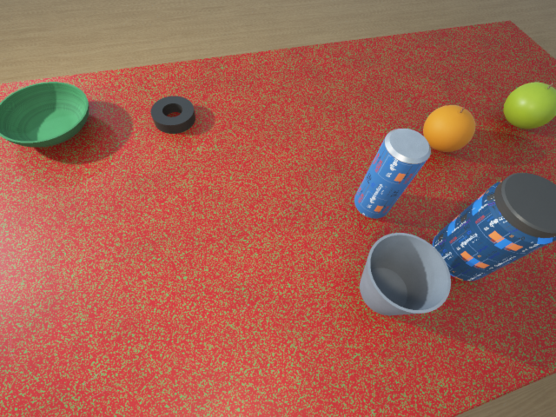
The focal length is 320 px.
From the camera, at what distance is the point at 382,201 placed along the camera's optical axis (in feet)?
1.365

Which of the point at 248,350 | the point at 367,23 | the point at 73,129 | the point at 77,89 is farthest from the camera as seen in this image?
the point at 367,23

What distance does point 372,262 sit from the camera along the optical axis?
1.290 ft

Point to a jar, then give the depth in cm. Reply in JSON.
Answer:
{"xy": [499, 227], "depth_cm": 32.1}

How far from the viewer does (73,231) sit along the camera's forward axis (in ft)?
1.368

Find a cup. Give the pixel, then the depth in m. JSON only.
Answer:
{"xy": [404, 276], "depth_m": 0.406}

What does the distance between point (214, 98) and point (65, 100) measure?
240 millimetres

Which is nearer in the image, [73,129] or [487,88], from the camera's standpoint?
[73,129]

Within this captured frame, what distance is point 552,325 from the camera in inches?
15.67

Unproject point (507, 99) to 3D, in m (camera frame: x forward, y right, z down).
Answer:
(0.564, 0.411, -0.195)

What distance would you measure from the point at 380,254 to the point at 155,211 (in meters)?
0.308

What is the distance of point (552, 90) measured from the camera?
525mm

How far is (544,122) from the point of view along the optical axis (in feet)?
1.766

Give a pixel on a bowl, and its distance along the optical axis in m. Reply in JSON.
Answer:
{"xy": [43, 114], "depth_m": 0.512}

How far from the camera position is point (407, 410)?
340 mm

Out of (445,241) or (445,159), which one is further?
(445,159)

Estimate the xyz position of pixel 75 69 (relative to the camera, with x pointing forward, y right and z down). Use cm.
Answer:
(162.8, -104.7, -71.5)

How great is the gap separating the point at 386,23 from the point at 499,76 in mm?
1700

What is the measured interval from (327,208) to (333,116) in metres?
0.193

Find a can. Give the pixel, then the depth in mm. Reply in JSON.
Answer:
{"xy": [391, 171], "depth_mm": 367}

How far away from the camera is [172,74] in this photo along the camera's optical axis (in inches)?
23.19
